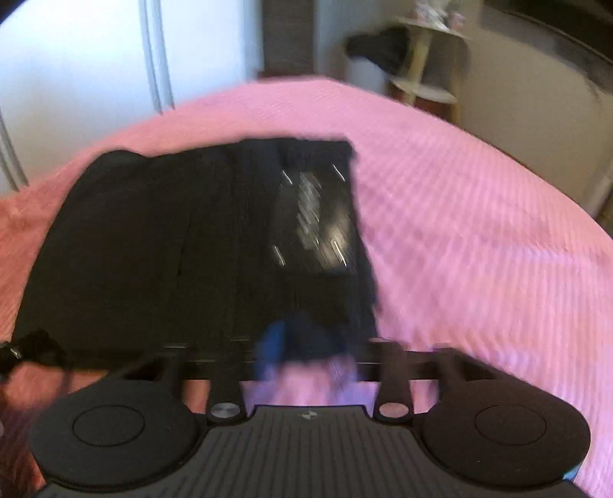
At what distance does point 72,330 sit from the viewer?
0.541ft

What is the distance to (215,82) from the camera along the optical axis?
1123 millimetres

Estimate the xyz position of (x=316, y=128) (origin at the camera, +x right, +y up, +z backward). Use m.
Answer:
(0.009, 0.213, -0.415)

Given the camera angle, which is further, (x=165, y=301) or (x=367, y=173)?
(x=367, y=173)

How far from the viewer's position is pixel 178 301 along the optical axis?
188 mm

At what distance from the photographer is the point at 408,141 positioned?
0.400m

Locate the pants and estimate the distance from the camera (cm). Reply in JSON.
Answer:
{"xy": [161, 245], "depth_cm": 21.1}

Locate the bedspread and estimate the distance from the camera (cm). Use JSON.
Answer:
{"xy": [478, 238], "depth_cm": 26.7}

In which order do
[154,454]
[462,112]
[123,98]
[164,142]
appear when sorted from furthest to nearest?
1. [462,112]
2. [123,98]
3. [164,142]
4. [154,454]

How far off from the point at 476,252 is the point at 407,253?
7.9cm

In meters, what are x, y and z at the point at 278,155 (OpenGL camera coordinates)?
(-0.031, 0.104, -0.259)

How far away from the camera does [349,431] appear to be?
0.171 feet

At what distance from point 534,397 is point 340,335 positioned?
140 mm

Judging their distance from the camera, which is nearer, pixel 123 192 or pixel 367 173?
pixel 123 192

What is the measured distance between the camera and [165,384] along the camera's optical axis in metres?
0.064

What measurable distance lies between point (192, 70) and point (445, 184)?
1.263m

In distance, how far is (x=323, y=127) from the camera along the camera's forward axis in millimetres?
418

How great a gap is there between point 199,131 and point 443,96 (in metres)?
1.492

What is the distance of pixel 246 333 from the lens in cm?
17.7
